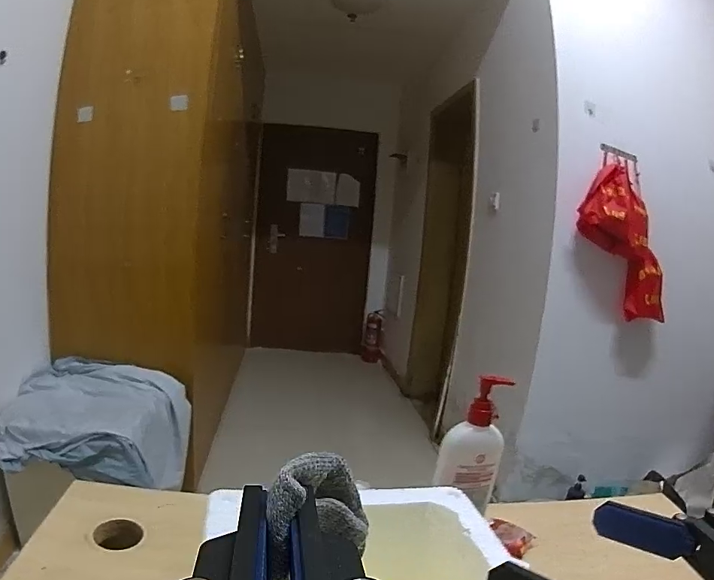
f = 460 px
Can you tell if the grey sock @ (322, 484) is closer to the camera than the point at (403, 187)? yes
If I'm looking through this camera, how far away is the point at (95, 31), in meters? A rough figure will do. Around 1.38 m.
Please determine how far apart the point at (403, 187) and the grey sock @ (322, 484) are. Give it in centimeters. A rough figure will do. About 383 cm.
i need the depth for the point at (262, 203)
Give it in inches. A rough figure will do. 159 in, roughly.
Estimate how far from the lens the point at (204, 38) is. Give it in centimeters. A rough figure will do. I'd say 145 cm.
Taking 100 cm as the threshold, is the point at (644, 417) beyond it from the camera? yes
